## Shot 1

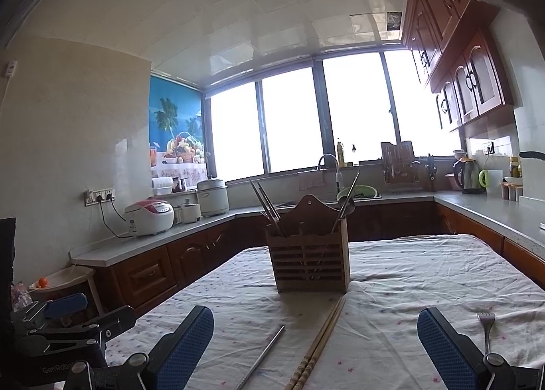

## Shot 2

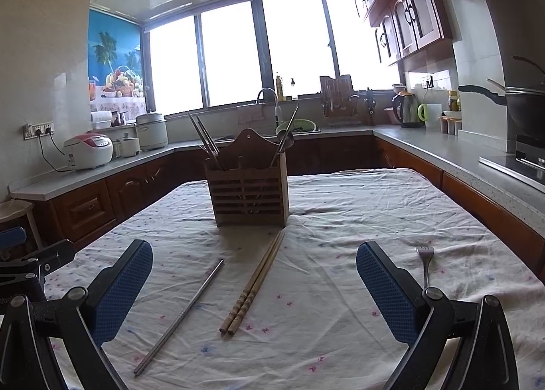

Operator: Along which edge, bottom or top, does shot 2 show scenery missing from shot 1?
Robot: bottom
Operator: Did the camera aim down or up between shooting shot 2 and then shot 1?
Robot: up
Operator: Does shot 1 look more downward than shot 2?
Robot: no
